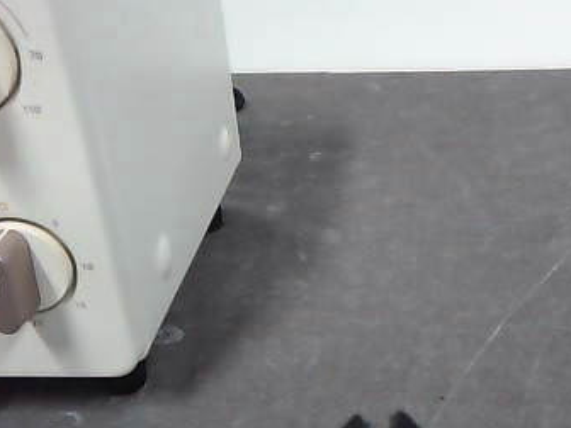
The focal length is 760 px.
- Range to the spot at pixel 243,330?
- The depth is 37.0 cm.
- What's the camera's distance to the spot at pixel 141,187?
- The camera is 30.4 cm from the spot at pixel 141,187.
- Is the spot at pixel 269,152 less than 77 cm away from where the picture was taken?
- Yes
